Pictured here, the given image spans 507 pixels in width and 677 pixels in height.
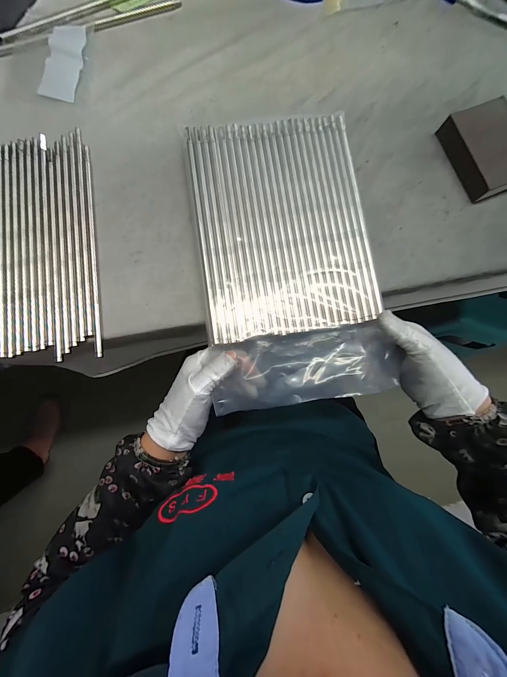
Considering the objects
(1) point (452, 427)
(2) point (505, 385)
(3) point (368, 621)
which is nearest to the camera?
(3) point (368, 621)

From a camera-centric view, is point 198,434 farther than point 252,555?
Yes

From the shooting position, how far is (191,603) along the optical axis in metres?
0.14

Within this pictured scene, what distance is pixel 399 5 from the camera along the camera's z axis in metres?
0.35

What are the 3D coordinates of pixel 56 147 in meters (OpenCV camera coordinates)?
(-0.224, -0.217, 0.307)

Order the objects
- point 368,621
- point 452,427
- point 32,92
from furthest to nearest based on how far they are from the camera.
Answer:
point 32,92 > point 452,427 > point 368,621

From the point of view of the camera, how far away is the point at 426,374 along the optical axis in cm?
24.9

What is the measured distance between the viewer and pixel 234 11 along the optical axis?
1.101 ft

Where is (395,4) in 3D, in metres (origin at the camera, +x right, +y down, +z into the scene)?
(0.182, -0.429, 0.347)

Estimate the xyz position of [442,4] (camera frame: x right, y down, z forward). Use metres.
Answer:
(0.244, -0.430, 0.348)

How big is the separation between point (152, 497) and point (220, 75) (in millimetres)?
471

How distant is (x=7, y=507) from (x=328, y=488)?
162.0 centimetres

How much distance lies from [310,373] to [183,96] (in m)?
0.35

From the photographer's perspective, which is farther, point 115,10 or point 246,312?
point 115,10

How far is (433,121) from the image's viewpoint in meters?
0.32

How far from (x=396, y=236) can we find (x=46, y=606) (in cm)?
42.3

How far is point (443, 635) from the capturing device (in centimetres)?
12.5

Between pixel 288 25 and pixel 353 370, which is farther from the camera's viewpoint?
pixel 288 25

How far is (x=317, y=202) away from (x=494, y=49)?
31.7cm

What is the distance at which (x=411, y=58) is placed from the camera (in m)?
0.34

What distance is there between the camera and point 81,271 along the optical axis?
0.28m

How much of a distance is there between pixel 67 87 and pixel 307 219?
12.61 inches

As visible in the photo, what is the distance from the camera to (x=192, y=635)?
131mm
